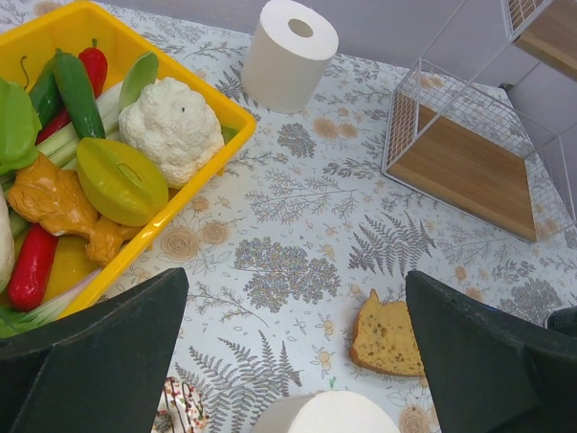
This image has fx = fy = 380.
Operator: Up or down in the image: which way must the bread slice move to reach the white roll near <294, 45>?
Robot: up
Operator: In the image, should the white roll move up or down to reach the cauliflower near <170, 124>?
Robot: down
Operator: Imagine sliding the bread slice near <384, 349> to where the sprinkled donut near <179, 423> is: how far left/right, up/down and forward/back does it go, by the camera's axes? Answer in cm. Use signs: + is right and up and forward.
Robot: [-19.2, -2.9, -10.6]
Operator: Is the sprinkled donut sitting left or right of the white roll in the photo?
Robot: left
